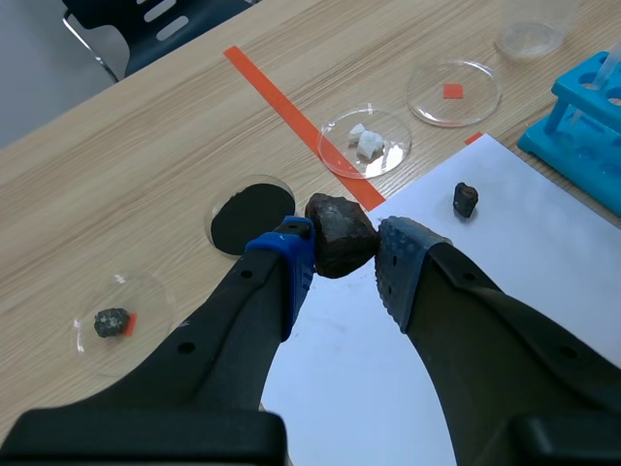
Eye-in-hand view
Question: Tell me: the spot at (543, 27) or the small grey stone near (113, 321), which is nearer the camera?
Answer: small grey stone near (113, 321)

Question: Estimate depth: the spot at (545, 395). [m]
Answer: 0.067

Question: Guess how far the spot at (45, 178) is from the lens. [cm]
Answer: 45.3

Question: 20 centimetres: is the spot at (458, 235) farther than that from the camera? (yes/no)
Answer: yes

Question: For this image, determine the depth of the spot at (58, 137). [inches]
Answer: 19.1

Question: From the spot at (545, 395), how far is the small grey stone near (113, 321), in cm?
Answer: 32.9

